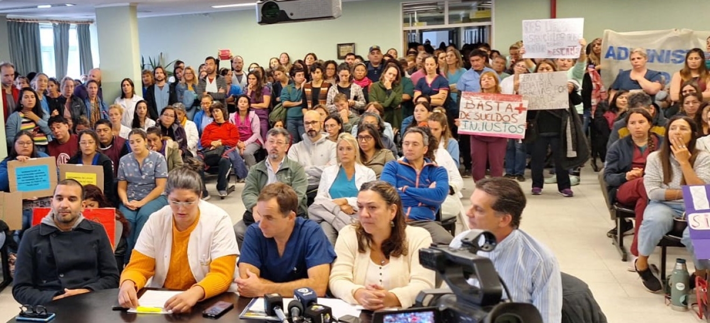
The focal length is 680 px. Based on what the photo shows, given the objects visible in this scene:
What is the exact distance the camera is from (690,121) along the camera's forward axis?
4.48 metres

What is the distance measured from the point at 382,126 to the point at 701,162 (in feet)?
9.33

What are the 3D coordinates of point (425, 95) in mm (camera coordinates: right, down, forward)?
(836, -785, 7992)

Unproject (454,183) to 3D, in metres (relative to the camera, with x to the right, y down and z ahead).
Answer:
(0.76, 0.17, 5.18)

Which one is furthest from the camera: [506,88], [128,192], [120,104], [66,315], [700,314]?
[120,104]

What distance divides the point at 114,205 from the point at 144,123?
2650 mm

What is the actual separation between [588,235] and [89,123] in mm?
5973

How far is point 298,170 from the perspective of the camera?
512cm

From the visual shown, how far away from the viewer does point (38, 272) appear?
347 cm

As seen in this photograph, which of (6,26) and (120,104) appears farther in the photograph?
(6,26)

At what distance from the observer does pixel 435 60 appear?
8641 millimetres

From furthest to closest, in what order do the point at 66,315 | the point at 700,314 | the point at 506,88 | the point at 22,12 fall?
the point at 22,12
the point at 506,88
the point at 700,314
the point at 66,315

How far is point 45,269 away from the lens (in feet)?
11.4

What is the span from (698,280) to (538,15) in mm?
8657

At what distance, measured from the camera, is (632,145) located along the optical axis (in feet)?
17.0

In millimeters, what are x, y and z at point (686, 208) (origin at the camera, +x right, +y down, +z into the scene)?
(1990, 282, 4059)

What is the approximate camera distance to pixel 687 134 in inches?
176

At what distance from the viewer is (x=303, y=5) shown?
15.5 ft

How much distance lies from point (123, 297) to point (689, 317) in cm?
323

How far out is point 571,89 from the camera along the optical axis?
23.5 feet

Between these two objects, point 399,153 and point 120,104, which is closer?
point 399,153

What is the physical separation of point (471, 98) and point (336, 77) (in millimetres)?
2753

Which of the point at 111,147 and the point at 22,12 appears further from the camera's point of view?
the point at 22,12
